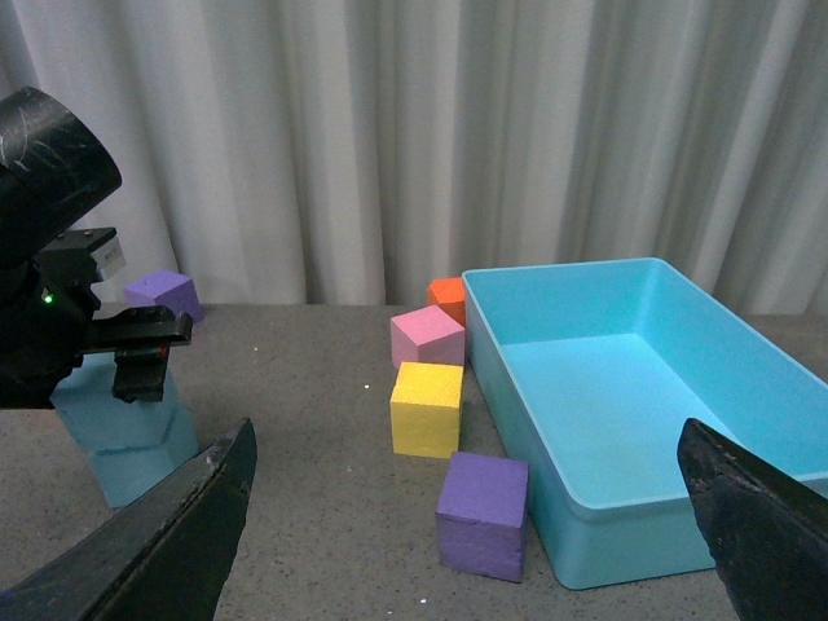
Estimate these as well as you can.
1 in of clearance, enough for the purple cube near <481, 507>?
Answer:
Nope
